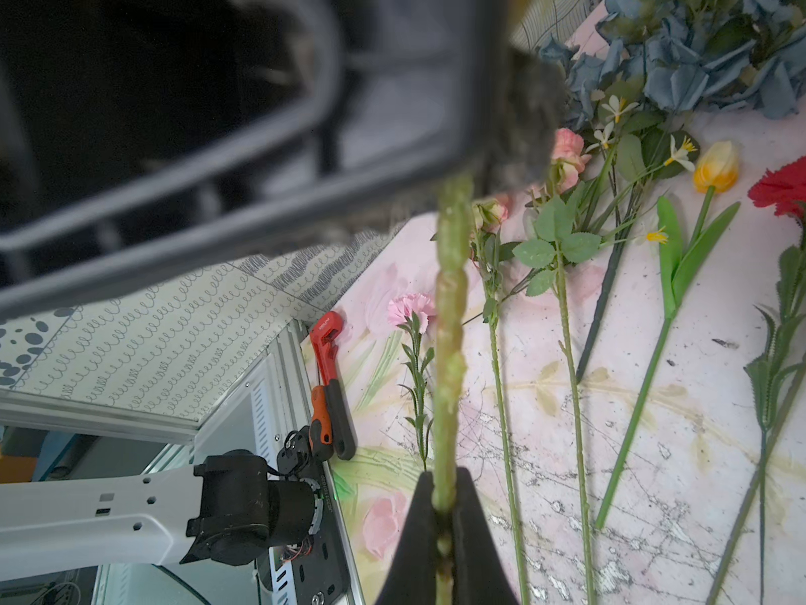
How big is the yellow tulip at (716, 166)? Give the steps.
Actual size: about 4.3 cm
Opposite edges: (716, 142), (716, 193)
Apparent size = 193 - 142 = 51 px
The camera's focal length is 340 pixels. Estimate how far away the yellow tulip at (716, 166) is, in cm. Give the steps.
Distance = focal length * actual size / apparent size = 340 * 4.3 / 51 = 28.7 cm
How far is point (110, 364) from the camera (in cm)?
52.8
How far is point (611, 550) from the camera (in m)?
0.259
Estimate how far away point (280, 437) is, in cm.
51.7
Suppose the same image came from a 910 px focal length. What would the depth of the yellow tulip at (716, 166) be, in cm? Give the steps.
Distance = focal length * actual size / apparent size = 910 * 4.3 / 51 = 76.7 cm
